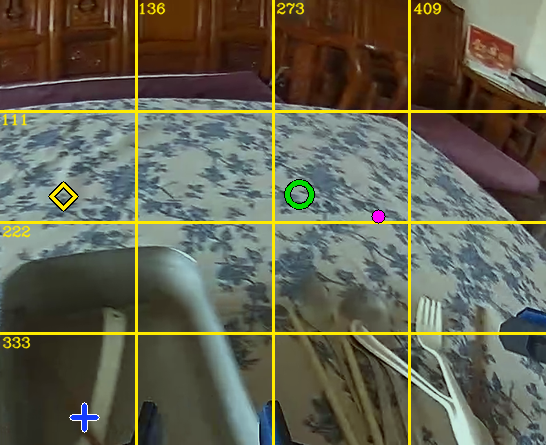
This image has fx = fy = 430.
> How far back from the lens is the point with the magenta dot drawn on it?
around 0.479 meters
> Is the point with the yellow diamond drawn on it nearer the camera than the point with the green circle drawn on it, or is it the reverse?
the point with the yellow diamond drawn on it
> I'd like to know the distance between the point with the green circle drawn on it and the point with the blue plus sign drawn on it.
around 0.335 meters
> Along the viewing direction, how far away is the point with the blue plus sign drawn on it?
around 0.206 meters
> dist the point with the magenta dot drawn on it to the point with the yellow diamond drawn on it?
around 0.341 meters
